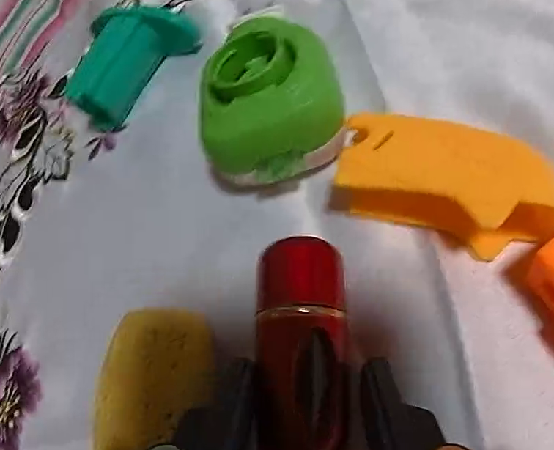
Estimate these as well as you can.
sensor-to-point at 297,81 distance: 5 in
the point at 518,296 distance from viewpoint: 5 in
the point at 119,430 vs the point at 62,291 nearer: the point at 119,430
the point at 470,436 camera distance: 4 in
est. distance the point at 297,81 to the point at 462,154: 2 in
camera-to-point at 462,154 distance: 5 in
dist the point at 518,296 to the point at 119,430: 5 in
